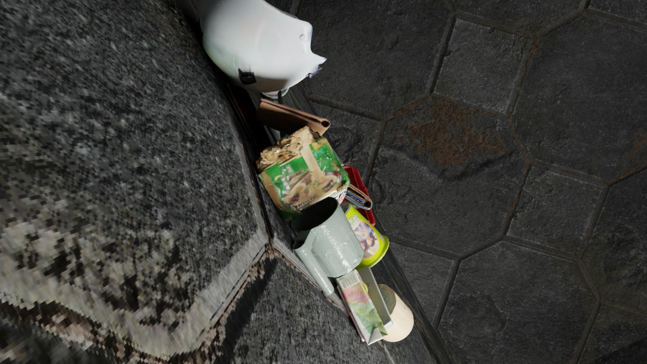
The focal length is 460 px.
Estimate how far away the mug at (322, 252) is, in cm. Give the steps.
Edge pixels: (294, 218), (333, 292)
Real span: about 13.0 cm
Span in pixels = sqrt((333 - 294)^2 + (292 - 218)^2) = 84 px
Distance from the camera = focal length * real span / span in pixels = 460 * 13.0 / 84 = 71.2 cm
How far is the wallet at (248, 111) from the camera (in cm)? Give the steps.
Edge pixels: (226, 80), (259, 152)
Real span: about 13.6 cm
Span in pixels = sqrt((259 - 226)^2 + (152 - 80)^2) = 79 px
Distance from the camera = focal length * real span / span in pixels = 460 * 13.6 / 79 = 79.2 cm
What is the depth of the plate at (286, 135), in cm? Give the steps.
Edge pixels: (271, 132), (348, 165)
Real span: about 20.0 cm
Span in pixels = sqrt((348 - 271)^2 + (165 - 132)^2) = 84 px
Distance from the camera = focal length * real span / span in pixels = 460 * 20.0 / 84 = 109.5 cm
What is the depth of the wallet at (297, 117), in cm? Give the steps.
Edge pixels: (257, 109), (325, 132)
Real span: about 11.7 cm
Span in pixels = sqrt((325 - 257)^2 + (132 - 109)^2) = 72 px
Distance from the camera = focal length * real span / span in pixels = 460 * 11.7 / 72 = 74.8 cm
